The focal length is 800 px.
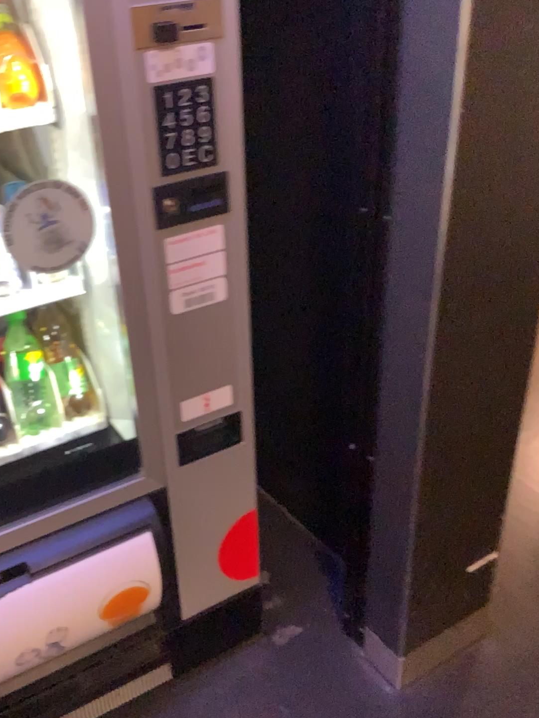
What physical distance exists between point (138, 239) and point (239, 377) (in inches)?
12.8

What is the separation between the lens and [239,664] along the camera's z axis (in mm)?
1624

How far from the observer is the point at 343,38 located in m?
1.34

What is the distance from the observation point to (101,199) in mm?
1119

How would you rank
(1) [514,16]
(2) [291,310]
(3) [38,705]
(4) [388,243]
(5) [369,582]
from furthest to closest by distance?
(2) [291,310]
(5) [369,582]
(3) [38,705]
(4) [388,243]
(1) [514,16]

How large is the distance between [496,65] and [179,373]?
63 cm

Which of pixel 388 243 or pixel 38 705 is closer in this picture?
pixel 388 243

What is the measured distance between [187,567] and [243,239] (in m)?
0.61

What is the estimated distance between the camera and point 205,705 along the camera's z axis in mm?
1542

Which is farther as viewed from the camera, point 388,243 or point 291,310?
point 291,310

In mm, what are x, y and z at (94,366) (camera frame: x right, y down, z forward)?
(-316, 13, 1426)

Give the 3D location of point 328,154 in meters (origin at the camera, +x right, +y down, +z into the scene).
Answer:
(0.11, -0.37, 1.47)

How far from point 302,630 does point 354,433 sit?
44 cm

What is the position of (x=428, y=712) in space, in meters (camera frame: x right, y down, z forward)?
(0.31, 0.68, 1.53)

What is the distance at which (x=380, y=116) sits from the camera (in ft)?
3.67

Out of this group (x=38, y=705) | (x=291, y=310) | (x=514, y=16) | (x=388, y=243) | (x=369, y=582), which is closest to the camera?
(x=514, y=16)

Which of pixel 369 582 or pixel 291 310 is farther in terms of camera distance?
pixel 291 310

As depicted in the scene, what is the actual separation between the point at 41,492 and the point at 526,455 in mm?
1465

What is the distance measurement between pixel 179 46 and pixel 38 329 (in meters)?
0.63

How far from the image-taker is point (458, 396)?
4.18 ft

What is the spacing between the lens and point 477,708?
1.53 m

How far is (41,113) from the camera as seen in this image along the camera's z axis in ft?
3.76

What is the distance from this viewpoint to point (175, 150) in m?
1.13
